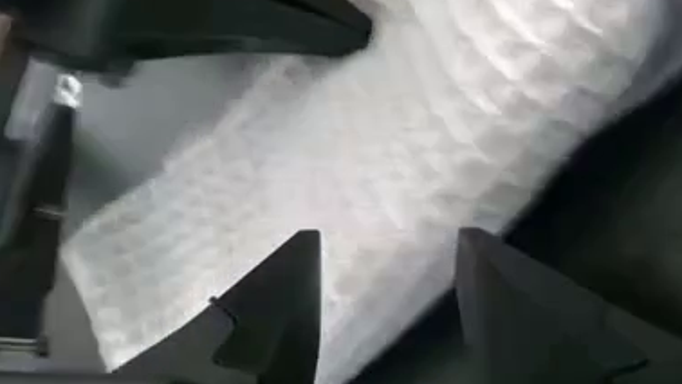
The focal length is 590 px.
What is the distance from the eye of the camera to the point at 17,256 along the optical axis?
14.0 centimetres

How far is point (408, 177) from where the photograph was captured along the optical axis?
15.0cm

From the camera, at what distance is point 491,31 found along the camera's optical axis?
0.135 metres

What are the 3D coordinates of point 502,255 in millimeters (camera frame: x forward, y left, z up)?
(92, -25, -10)

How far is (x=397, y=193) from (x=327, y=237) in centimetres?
2.8

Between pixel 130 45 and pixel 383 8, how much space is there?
0.249 ft

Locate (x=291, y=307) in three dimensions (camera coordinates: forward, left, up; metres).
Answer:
(0.074, 0.006, -0.014)

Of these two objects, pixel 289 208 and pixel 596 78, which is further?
pixel 289 208

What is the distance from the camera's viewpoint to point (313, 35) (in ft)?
0.574

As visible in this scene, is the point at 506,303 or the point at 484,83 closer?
the point at 506,303

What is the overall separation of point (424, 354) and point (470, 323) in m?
0.056

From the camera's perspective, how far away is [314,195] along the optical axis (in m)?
0.180

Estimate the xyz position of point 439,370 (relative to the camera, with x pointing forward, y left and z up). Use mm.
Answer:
(148, -24, -44)

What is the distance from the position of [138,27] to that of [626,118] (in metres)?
0.119

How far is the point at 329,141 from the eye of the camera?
0.182m

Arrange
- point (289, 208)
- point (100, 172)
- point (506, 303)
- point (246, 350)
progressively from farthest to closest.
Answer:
1. point (100, 172)
2. point (289, 208)
3. point (506, 303)
4. point (246, 350)

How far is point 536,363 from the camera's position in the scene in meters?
0.075

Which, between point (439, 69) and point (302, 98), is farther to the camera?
point (302, 98)

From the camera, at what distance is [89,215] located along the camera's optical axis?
30.8 centimetres

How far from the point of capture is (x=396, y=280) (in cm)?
14.7

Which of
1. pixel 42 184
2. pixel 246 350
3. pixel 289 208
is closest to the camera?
pixel 246 350

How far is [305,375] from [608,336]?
4.2cm

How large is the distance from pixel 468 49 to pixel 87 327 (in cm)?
22.8
